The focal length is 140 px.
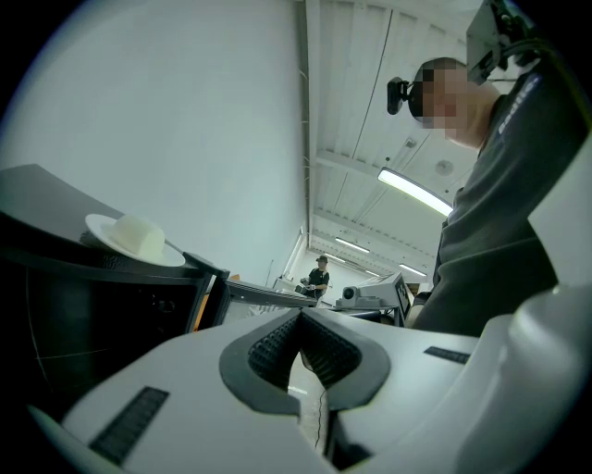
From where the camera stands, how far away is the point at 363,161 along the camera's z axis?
72.77 inches

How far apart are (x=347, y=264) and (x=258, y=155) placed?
4.724 meters

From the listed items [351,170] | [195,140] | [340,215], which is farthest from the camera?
[340,215]

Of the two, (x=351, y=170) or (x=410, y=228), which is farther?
(x=410, y=228)

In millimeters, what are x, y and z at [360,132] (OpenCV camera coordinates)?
(796, -1360, 1452)

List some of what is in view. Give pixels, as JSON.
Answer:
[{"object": "plate", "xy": [100, 228]}]

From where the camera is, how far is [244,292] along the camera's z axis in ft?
0.896

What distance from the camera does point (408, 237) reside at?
9.742 ft

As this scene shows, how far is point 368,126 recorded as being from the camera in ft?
4.331

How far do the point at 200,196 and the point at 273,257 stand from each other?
1.746 meters

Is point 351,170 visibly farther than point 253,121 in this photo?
Yes

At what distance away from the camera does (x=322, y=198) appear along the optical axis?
3.234m

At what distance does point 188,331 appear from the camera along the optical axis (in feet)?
0.721

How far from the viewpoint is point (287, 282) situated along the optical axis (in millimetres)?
3328

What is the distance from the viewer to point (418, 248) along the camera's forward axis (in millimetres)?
3149

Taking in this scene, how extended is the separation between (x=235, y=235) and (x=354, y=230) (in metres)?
3.145

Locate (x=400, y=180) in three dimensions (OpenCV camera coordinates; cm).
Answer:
(121.8, -69.7, 136.6)

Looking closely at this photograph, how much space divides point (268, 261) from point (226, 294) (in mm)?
2009
